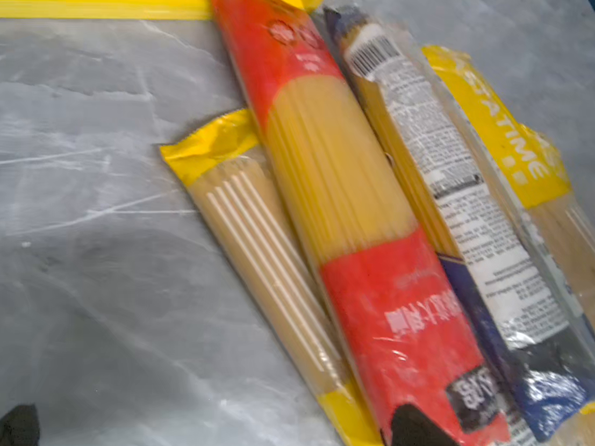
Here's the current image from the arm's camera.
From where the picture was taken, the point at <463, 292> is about 234 millimetres away.
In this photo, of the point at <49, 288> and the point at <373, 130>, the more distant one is the point at <373, 130>.
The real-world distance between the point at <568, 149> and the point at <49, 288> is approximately 494 millimetres.
